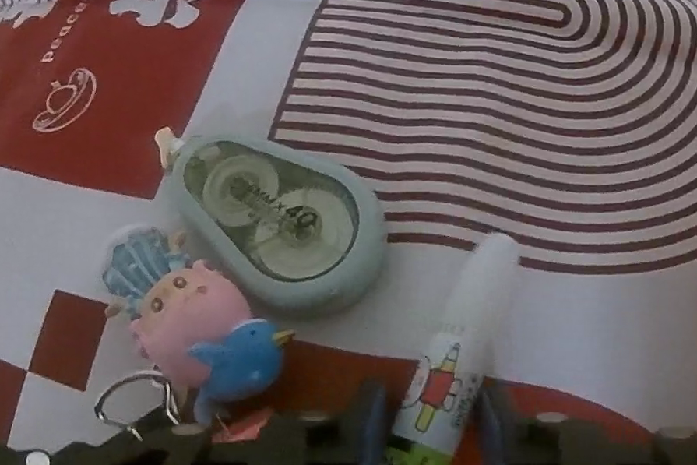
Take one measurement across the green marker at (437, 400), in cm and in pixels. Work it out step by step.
Actual size ~ 1.5 cm
Edge pixels: (409, 387), (468, 415)
Size in the image = sqrt((468 - 409)**2 + (415 - 387)**2) = 65 px
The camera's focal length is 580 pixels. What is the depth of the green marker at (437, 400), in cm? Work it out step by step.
Distance from the camera = focal length * actual size / size in the image = 580 * 1.5 / 65 = 13.4 cm
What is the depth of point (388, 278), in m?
0.182
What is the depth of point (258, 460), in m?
0.079
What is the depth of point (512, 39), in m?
0.220
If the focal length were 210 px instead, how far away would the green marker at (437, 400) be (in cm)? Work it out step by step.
Distance from the camera = focal length * actual size / size in the image = 210 * 1.5 / 65 = 4.8 cm
